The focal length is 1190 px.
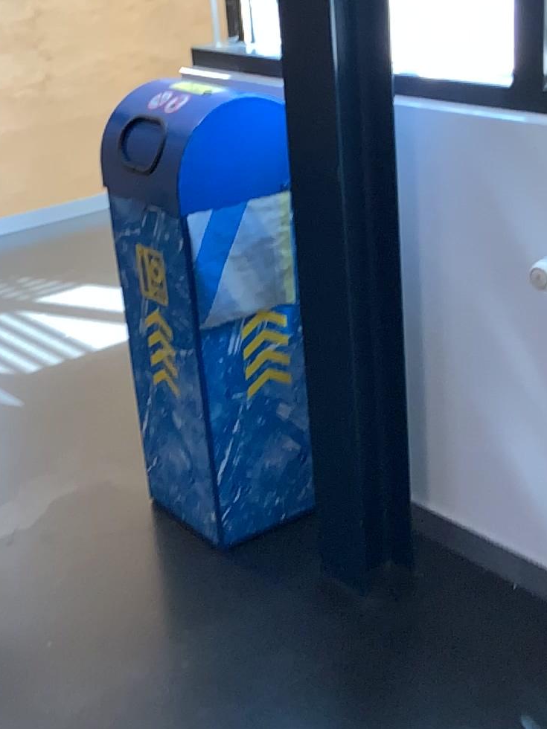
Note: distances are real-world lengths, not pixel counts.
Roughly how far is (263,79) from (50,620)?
1.38 meters

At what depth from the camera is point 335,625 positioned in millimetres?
2607

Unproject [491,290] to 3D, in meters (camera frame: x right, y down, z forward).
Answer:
(0.46, -0.15, 2.48)

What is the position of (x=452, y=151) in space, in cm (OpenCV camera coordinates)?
(37, -44, 246)

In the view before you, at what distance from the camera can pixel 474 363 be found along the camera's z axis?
2593 millimetres

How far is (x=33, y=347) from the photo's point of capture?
439 cm

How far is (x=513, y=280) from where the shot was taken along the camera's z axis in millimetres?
2410

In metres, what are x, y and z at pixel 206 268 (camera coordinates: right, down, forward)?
(-0.15, -0.22, 2.67)

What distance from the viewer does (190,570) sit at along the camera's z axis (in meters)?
2.86

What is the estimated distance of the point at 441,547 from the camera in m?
2.83

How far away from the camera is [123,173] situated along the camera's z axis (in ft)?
8.72

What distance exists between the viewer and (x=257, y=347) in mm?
2822

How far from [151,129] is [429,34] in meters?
0.65

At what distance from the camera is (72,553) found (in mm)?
2974
